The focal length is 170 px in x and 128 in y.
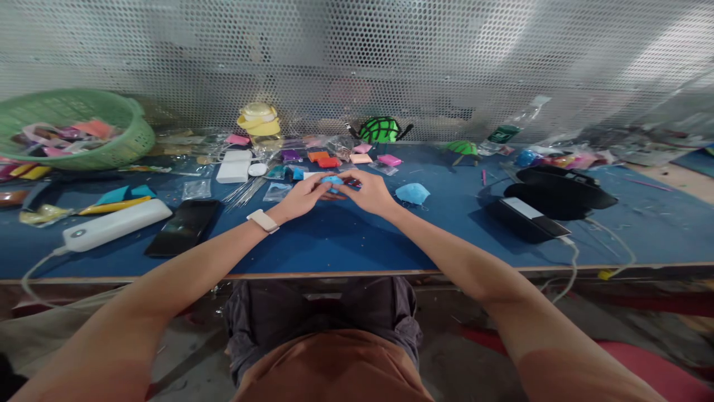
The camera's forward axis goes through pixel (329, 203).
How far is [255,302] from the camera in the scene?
0.47m

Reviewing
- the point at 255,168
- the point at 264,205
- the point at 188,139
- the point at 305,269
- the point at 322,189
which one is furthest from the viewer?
the point at 188,139

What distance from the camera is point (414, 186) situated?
0.43m

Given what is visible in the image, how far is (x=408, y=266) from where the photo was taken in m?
0.32

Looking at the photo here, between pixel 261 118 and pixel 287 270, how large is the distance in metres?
0.52

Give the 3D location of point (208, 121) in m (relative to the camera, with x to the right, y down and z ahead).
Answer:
(-0.428, -0.383, 0.614)

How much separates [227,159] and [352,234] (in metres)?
0.44

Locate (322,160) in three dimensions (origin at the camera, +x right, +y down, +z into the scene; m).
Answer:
(-0.021, -0.169, 0.525)

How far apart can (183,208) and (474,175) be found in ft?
2.63

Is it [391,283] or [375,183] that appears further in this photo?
[391,283]

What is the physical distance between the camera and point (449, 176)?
0.53 meters

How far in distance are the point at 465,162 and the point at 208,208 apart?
764 mm

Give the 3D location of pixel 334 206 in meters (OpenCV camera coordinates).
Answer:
(0.012, 0.009, 0.408)

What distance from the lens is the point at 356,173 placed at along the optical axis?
331 mm

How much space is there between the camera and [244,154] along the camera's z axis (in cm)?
52.4

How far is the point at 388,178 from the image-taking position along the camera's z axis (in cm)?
49.9

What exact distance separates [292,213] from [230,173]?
0.26m

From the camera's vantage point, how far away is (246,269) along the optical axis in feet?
0.99

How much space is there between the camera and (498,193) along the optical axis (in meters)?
0.48

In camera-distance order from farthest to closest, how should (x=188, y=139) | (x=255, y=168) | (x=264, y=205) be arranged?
1. (x=188, y=139)
2. (x=255, y=168)
3. (x=264, y=205)

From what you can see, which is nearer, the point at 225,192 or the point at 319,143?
the point at 225,192

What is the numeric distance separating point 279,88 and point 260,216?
0.61 meters

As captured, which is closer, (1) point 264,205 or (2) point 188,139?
(1) point 264,205
